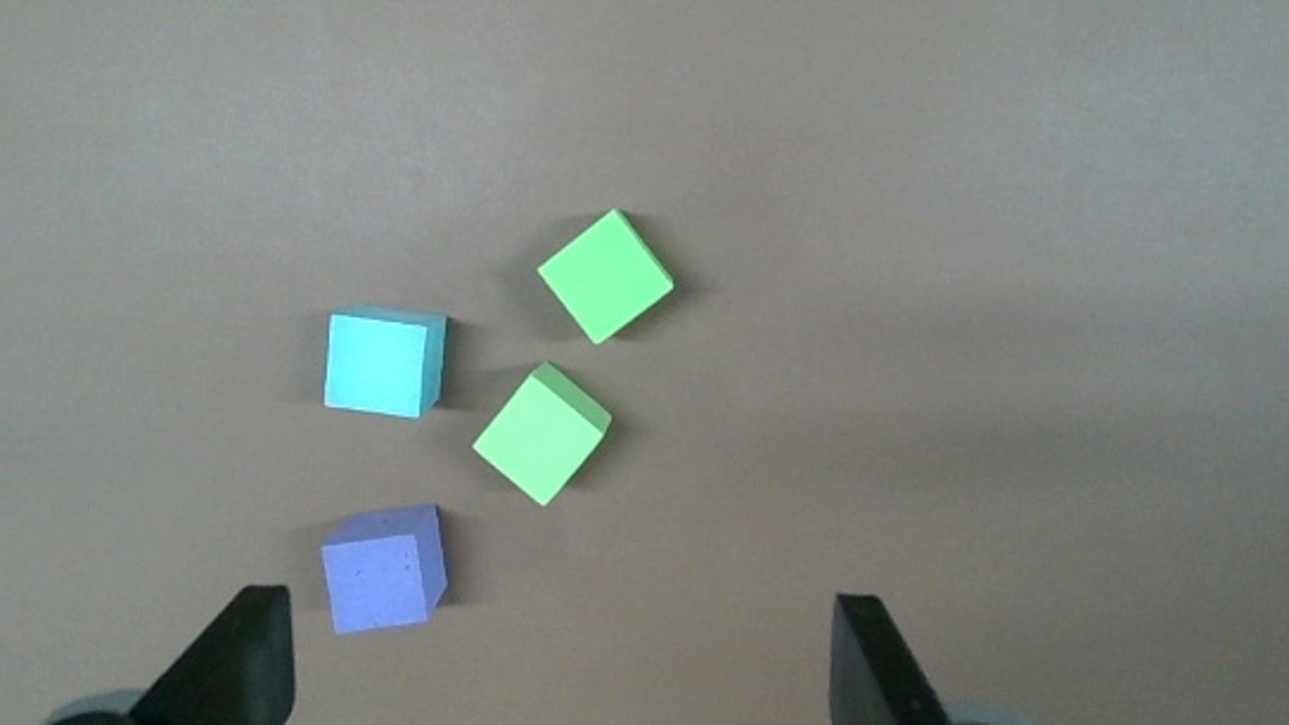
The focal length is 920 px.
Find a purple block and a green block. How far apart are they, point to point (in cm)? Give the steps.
Purple block: pixel (385, 557), depth ≈ 58.4 cm
Green block: pixel (605, 273), depth ≈ 56.3 cm
Gap across the image ≈ 22.9 cm
Depth gap = 58.4 - 56.3 = 2.1 cm
Straight-line distance = sqrt(gap across the image^2 + depth gap^2) = sqrt(22.9^2 + 2.1^2) = 23.0 cm
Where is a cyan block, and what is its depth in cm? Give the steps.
Position in the image: (385, 368)
Edge pixels: (327, 356), (442, 366)
Apparent span = sqrt((442 - 327)^2 + (366 - 356)^2) = 115 px
Actual span ≈ 7.2 cm
Depth = focal length * actual span / apparent span = 920 * 7.2 / 115 = 57.6 cm
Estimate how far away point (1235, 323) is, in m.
0.614
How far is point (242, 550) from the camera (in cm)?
64.6
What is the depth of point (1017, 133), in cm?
60.7
